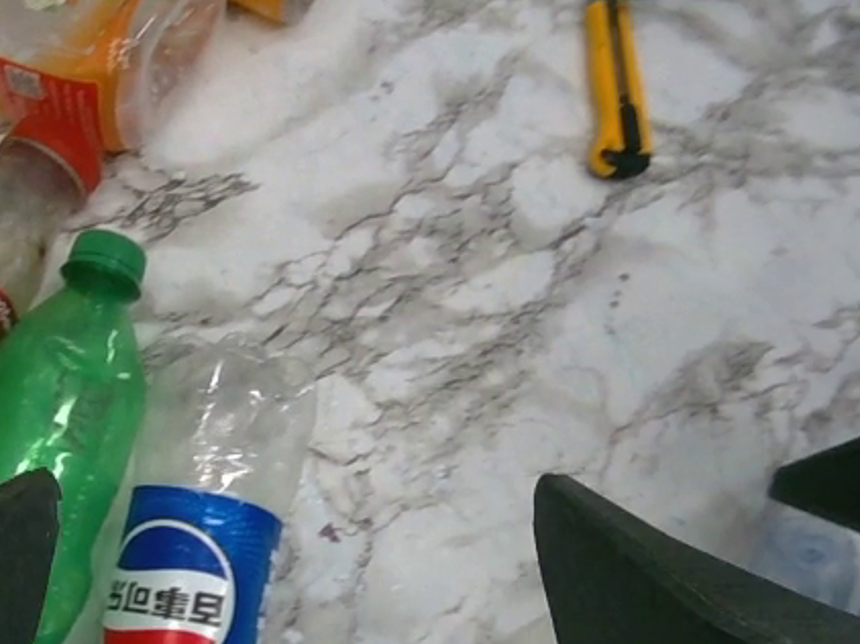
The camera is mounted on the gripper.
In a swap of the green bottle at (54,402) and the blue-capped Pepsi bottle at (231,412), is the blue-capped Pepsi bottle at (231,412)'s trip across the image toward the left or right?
left

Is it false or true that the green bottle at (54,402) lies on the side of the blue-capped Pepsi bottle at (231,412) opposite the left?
false

